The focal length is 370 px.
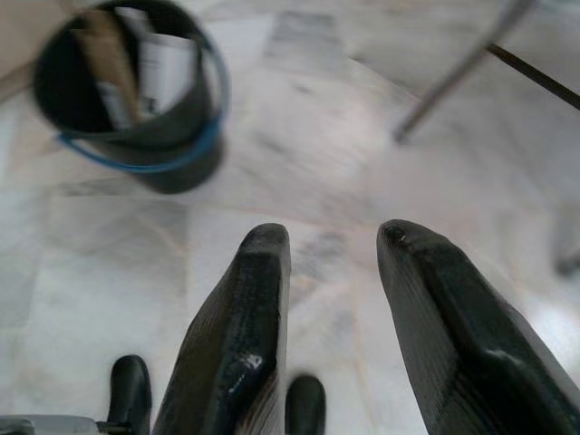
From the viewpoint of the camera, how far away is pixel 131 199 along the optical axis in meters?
0.840

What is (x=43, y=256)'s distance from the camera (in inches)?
31.64

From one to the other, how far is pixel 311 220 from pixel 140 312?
0.384 m

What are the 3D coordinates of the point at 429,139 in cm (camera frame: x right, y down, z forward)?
(32.1, -17.8, 84.3)

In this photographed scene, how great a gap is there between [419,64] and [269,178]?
464 millimetres

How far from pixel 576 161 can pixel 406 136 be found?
1.259 feet

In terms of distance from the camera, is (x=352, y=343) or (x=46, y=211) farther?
(x=46, y=211)

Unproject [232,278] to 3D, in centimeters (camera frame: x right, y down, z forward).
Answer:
(-1.0, 1.1, 6.6)

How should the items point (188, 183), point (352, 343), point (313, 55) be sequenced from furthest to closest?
1. point (313, 55)
2. point (188, 183)
3. point (352, 343)

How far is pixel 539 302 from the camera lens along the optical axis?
69.8cm

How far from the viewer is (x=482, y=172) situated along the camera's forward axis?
32.48 inches

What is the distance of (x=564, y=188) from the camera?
81.1cm

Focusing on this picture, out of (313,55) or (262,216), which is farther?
(313,55)

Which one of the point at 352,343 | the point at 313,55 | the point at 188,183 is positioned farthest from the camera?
the point at 313,55

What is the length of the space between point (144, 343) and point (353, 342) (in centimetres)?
39.0

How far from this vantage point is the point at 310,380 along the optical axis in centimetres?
63.9

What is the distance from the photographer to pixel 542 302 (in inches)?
27.46

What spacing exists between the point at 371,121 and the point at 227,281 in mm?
842

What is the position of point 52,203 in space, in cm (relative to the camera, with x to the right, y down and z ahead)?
(-54.9, -3.1, 85.1)

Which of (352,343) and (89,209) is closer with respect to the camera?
(352,343)

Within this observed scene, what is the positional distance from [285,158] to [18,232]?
624 millimetres

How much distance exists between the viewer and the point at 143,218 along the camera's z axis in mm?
819

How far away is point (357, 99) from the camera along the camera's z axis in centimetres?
86.9
